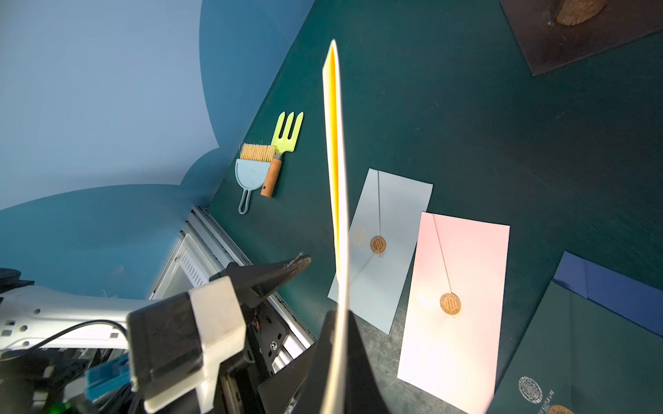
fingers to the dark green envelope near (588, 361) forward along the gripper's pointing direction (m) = 0.088
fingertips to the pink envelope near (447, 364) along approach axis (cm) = 11.8
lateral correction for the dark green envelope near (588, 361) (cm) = right by 27.3
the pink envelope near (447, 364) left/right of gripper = right
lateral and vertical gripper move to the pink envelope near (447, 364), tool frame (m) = right by 0.150 / down by 0.235
